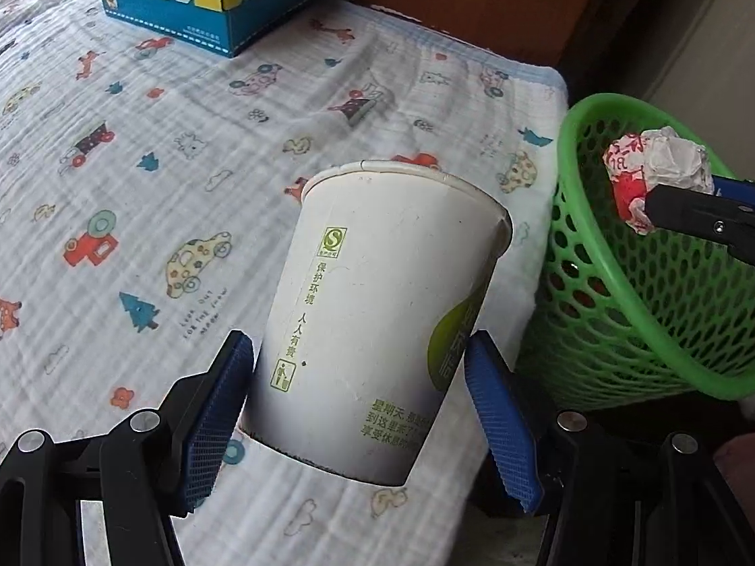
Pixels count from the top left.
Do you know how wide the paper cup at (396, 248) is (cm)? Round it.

5 cm.

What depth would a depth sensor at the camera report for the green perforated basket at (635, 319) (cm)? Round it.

18 cm.

